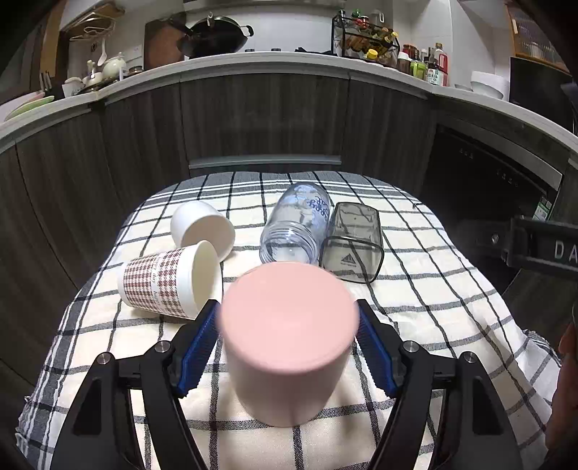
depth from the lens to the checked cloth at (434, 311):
0.203 metres
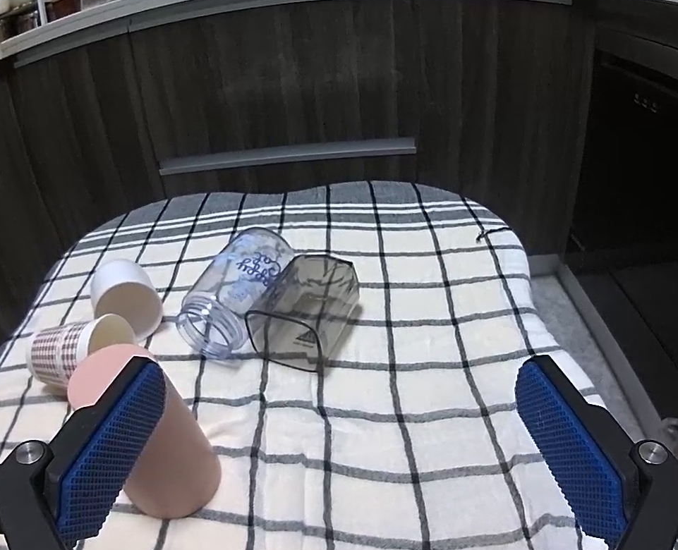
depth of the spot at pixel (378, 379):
0.342 metres
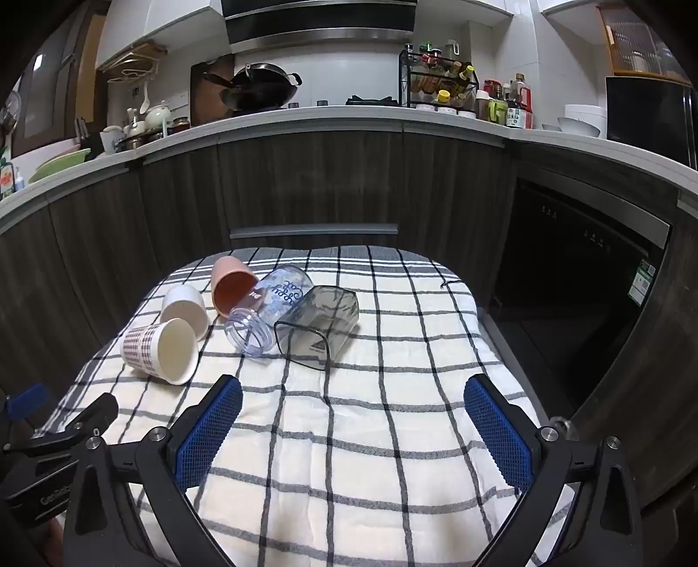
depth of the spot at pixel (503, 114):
0.725 metres
